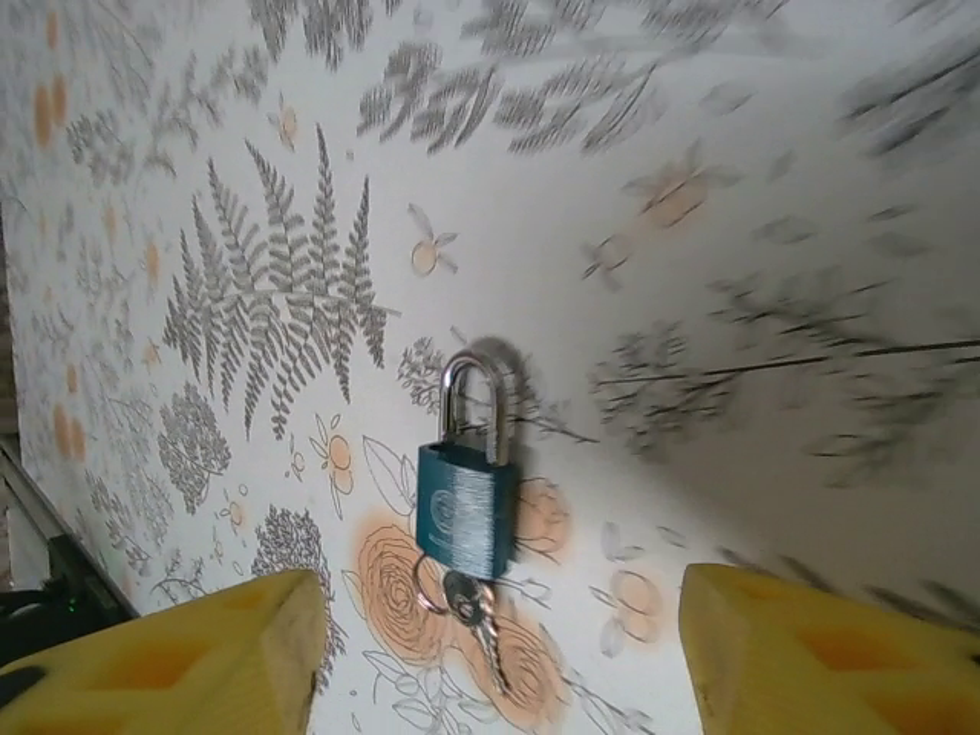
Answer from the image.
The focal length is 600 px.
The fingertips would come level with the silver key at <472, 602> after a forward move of three centimetres.
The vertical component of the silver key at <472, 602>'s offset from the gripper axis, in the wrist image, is four centimetres down.
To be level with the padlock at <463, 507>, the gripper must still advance three centimetres.
